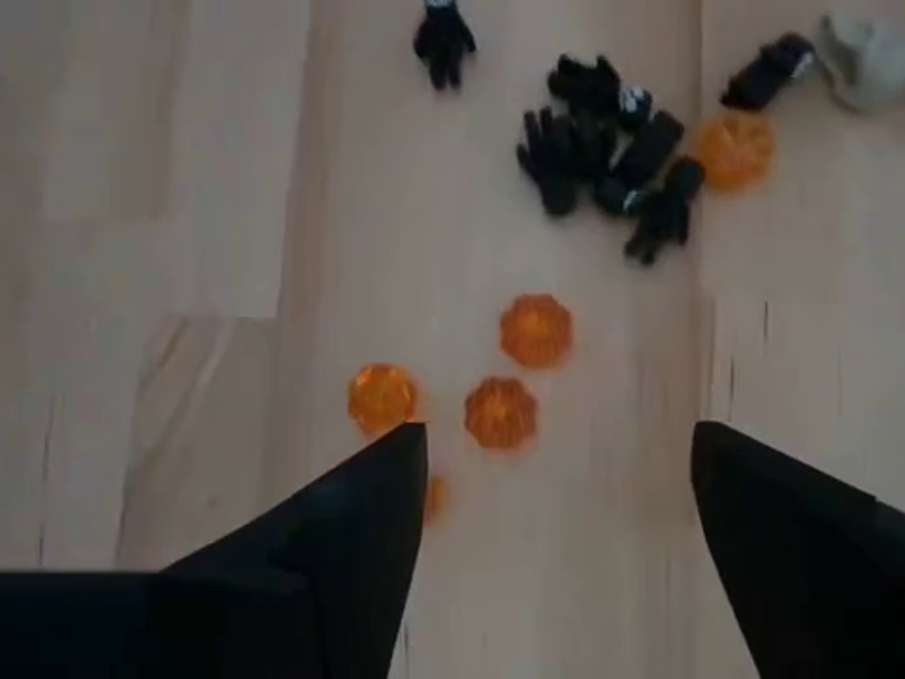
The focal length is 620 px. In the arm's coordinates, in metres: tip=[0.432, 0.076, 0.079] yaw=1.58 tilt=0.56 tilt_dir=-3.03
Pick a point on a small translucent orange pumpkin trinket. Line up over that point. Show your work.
Small translucent orange pumpkin trinket: pixel (502, 406)
Spot straight below the gripper: (544, 456)
Error right in the image ≈ -0.013 m
Error up in the image ≈ 0.014 m
Image right, in the arm's axes = (cos(yaw), sin(yaw)) = (cos(1.58), sin(1.58)) = (-0.009, 1.000)
Image up, in the arm's axes = (-sin(yaw), cos(yaw)) = (-1.000, -0.009)
Move = error right × image right + error up × image up = -0.013 × (-0.009, 1.000) + 0.014 × (-1.000, -0.009) = (-0.014, -0.013) m
New position = tip + move = (0.432, 0.076) + (-0.014, -0.013) = (0.418, 0.063) m
Distance to move = √((-0.014)² + (-0.013)²) = 0.019 m
Lined up already (within 0.02 m)? 0.019 < 0.02, so yes
